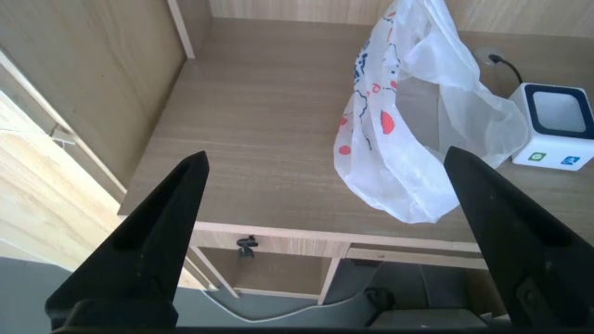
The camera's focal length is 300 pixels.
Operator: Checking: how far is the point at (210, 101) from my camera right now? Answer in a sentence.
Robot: The point at (210, 101) lies at roughly 50.9 cm from the camera.
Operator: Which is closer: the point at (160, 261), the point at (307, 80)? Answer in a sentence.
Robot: Out of the point at (160, 261) and the point at (307, 80), closest to the camera is the point at (160, 261).
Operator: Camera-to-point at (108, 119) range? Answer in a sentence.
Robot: The point at (108, 119) is at a depth of 40.1 cm.
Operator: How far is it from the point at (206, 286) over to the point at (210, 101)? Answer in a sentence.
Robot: The distance separating the point at (206, 286) and the point at (210, 101) is roughly 62.6 cm.
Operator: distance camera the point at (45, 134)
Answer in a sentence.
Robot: In camera coordinates, the point at (45, 134) has a depth of 32.8 cm.
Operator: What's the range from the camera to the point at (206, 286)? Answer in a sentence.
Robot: The distance between the camera and the point at (206, 286) comes out to 92.1 cm.
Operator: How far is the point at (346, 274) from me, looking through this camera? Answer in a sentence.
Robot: In this image, the depth of the point at (346, 274) is roughly 102.9 cm.
